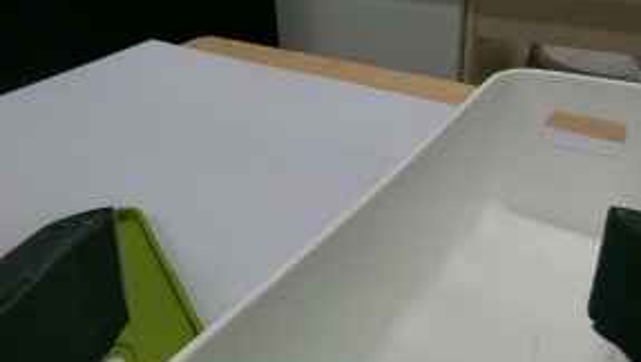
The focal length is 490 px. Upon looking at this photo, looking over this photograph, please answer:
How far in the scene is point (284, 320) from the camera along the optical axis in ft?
0.535

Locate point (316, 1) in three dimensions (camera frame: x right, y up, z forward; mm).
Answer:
(-16, 645, 1757)

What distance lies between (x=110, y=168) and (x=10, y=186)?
85mm

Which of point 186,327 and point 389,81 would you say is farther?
point 389,81

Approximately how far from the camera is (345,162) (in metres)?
0.391

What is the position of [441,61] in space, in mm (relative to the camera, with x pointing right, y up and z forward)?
(389, 385, 1583)

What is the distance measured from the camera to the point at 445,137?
0.758ft

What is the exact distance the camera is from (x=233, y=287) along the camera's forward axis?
0.929 ft

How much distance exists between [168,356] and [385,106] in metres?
0.311

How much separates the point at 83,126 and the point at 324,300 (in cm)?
41.0

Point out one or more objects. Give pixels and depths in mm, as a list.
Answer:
- white bin [465,293]: 262 mm

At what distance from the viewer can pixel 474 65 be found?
158.2 cm

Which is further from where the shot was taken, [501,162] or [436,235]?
[501,162]

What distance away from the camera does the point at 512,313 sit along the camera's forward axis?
0.248 m

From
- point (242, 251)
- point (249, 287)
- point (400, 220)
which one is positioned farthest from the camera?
point (242, 251)

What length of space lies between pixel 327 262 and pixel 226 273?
0.444ft

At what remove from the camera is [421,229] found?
0.783ft

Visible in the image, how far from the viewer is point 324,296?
18.0 centimetres
